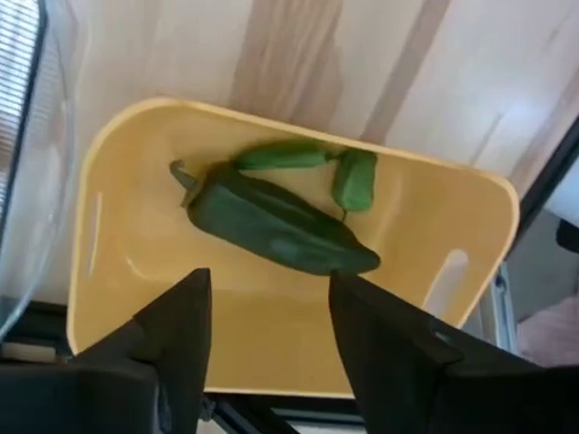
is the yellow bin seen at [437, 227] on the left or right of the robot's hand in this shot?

right

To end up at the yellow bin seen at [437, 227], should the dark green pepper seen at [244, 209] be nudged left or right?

right

